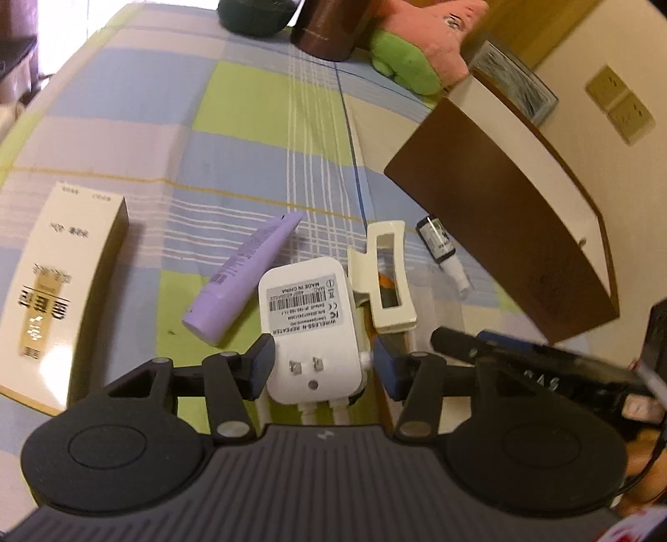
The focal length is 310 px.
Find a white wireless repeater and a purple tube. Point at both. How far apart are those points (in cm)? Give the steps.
White wireless repeater: at (310, 316), depth ≈ 18.0 cm
Purple tube: at (246, 273), depth ≈ 19.3 cm
Offset in the image plane ≈ 4.8 cm
Depth offset = 19.3 - 18.0 = 1.3 cm
Distance = √(offset in the image plane² + depth offset²) = √(4.8² + 1.3²) = 5.0 cm
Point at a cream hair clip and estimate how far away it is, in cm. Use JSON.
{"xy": [385, 277], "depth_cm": 23.7}
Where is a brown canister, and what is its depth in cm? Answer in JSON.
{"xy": [329, 25], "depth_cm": 36.6}
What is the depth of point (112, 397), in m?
0.065
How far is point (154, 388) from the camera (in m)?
0.071
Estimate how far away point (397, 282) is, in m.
0.221
